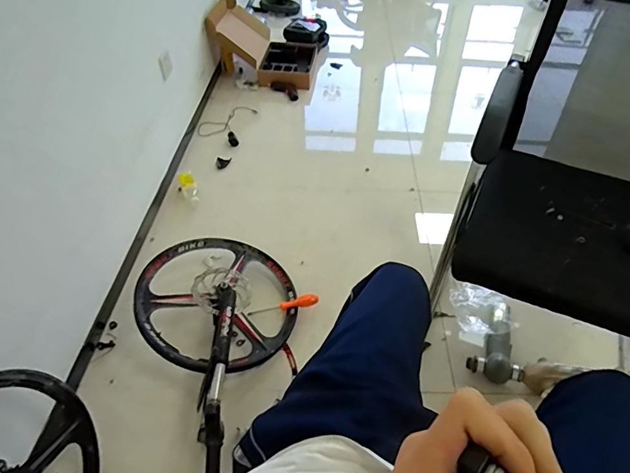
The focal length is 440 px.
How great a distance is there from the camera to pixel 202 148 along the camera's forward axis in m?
1.810

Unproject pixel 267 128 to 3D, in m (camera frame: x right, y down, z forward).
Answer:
(-0.209, -0.486, 1.993)

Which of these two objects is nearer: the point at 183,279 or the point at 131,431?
the point at 131,431

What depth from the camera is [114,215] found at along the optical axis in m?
1.150

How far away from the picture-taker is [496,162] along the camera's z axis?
3.244 feet

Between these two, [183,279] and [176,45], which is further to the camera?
[176,45]

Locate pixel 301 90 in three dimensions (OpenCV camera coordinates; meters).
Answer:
(-0.064, -0.740, 2.237)

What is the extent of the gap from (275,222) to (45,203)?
0.816 meters

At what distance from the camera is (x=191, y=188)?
1.570 meters

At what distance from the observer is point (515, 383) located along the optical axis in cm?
105.2

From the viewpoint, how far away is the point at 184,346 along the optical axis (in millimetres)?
1221

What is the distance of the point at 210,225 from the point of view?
1.542 metres

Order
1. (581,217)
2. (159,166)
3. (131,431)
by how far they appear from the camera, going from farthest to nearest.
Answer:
(159,166) > (131,431) > (581,217)

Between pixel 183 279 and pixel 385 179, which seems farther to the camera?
pixel 385 179

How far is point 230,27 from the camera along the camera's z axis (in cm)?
227.1

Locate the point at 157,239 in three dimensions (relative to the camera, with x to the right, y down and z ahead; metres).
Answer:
(-0.512, 0.010, 1.484)

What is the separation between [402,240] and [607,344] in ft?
2.092

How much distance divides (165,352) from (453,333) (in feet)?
2.406

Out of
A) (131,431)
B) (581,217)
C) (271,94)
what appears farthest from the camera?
(271,94)

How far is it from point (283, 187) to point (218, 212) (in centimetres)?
25.4

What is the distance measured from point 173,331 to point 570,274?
98.9cm

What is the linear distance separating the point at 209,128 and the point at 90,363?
110.9 cm

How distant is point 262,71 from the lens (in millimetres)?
2213
